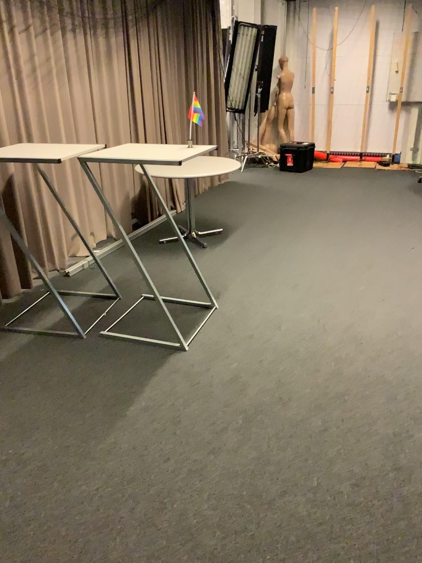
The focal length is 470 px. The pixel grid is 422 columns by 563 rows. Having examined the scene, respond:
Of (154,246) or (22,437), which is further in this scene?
(154,246)

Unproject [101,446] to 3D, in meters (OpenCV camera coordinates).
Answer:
(-0.47, 0.74, 2.04)

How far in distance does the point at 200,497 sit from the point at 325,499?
47cm

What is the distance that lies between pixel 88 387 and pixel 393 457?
4.90ft

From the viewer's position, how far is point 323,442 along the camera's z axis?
6.68 feet

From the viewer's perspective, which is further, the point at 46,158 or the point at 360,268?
the point at 360,268

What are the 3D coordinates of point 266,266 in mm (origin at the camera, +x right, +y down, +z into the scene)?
(469, -77, 3922)

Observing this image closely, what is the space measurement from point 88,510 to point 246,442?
0.70 m

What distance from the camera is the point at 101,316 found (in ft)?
10.3

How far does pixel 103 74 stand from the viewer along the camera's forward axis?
4.15 meters

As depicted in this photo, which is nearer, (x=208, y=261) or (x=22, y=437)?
(x=22, y=437)

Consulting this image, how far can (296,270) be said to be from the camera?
3826 millimetres

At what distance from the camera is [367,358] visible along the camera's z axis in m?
2.62

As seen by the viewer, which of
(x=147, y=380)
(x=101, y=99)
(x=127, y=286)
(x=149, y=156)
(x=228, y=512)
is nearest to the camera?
(x=228, y=512)

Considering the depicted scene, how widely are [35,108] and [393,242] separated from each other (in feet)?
10.8

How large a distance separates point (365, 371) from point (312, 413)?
0.48m

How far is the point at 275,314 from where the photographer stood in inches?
123

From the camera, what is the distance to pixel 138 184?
486 centimetres

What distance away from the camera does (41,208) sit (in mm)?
3621

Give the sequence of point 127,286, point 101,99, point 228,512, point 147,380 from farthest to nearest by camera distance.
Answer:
point 101,99 > point 127,286 > point 147,380 > point 228,512

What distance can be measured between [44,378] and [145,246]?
83.6 inches

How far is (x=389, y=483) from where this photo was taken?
1.82m

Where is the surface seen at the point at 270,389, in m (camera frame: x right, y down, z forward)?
(0.31, 0.58, 2.40)
